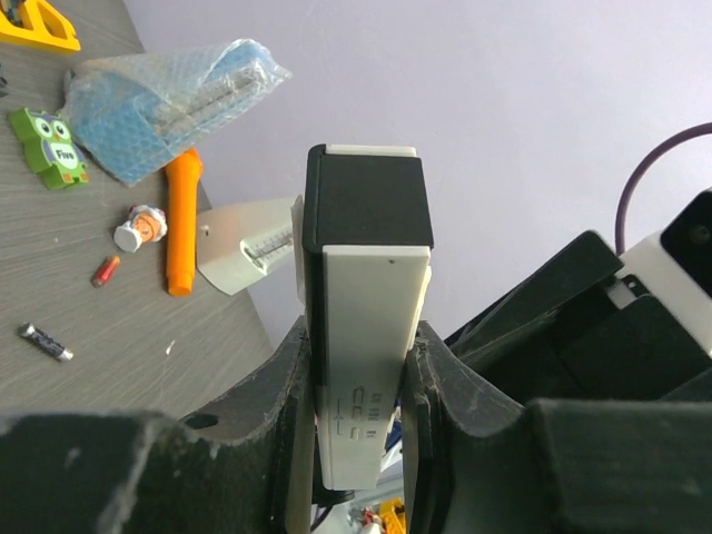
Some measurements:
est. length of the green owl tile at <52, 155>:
70 millimetres
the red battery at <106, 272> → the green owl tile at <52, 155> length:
114 millimetres
